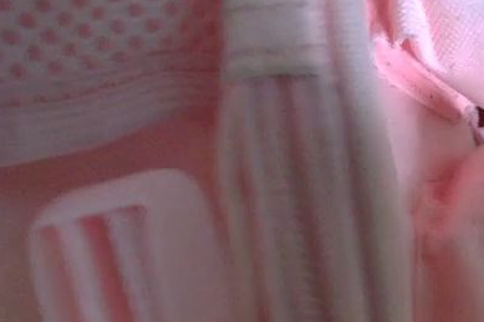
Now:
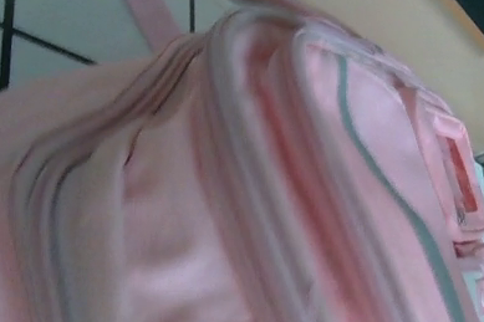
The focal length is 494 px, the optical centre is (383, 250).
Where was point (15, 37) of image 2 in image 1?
out of view
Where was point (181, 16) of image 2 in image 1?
out of view
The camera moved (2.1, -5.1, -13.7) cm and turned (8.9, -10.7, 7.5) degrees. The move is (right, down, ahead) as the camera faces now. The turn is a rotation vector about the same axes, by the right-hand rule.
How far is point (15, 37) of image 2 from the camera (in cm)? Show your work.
Match in image 1: out of view, so can't triangulate
Estimated depth ≈ 23.2 cm
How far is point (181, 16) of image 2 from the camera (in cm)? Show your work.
Match in image 1: out of view, so can't triangulate
Estimated depth ≈ 31.7 cm
